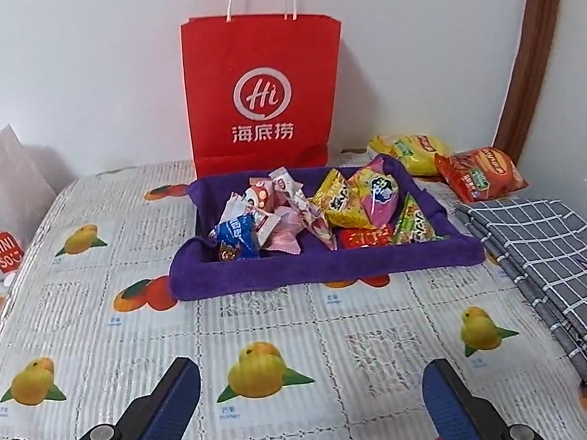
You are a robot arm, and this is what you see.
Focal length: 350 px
For the grey checked cloth seen at x=573, y=277 to get to the red paper bag seen at x=259, y=73, it must be dragged across the image to the left.
In the frame, the purple tray seen at x=196, y=272 relative to the grey checked cloth seen at x=573, y=277 is on the left.
the depth move for the red chip bag seen at x=485, y=173 to reach the purple tray seen at x=196, y=272, relative to the camera, is closer
In this photo, the way the red chip bag seen at x=485, y=173 must go, left or right, to reach the yellow chip bag seen at x=337, y=198 is left.
The way the yellow chip bag seen at x=337, y=198 must go, vertically in the frame, to land at the purple tray seen at x=196, y=272 is down.
the on-screen vertical direction for getting the grey checked cloth seen at x=573, y=277 to the yellow chip bag seen at x=337, y=198 is up
Sliding the red chip bag seen at x=485, y=173 over to the purple tray seen at x=196, y=272 would move it in the image in this vertical direction: down.
